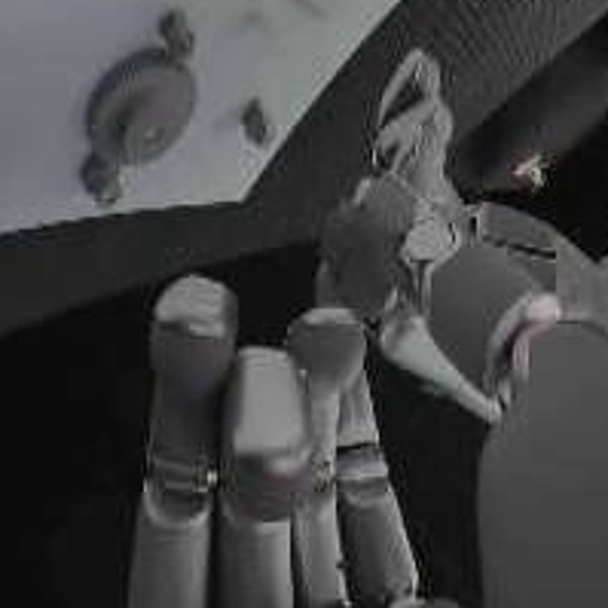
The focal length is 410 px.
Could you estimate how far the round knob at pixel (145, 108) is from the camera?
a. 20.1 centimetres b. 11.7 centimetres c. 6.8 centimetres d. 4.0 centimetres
a.
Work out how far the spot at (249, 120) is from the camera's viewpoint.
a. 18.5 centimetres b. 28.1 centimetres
b.
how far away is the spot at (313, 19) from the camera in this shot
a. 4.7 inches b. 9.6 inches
b.
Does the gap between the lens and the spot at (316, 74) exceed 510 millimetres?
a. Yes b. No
b.
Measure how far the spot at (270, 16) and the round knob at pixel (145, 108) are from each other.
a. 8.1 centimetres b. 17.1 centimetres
a.
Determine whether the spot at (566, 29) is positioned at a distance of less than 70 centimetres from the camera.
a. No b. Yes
b.
